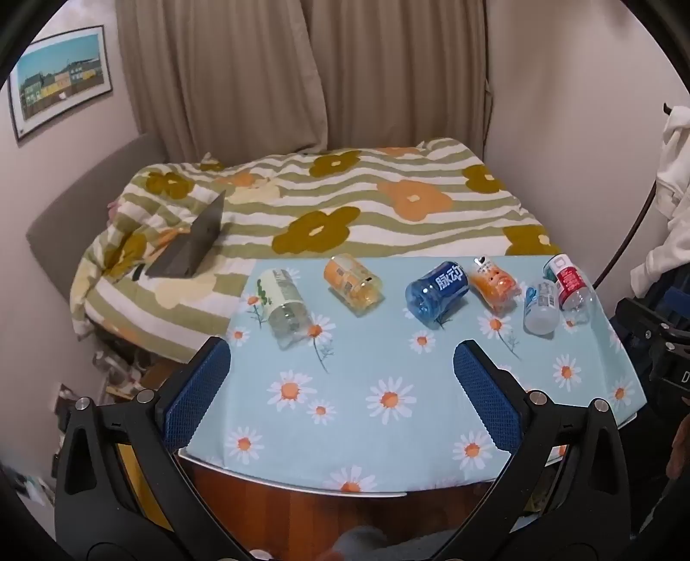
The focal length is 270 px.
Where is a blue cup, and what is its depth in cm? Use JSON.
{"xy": [436, 290], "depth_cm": 35.8}
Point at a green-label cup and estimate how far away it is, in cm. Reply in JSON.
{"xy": [285, 305], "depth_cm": 36.3}
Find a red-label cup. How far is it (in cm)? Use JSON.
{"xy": [569, 281], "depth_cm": 34.3}
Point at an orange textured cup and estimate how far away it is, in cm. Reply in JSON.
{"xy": [493, 283], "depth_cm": 36.7}
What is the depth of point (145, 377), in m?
0.792
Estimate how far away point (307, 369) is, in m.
0.350
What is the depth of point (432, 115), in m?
1.409
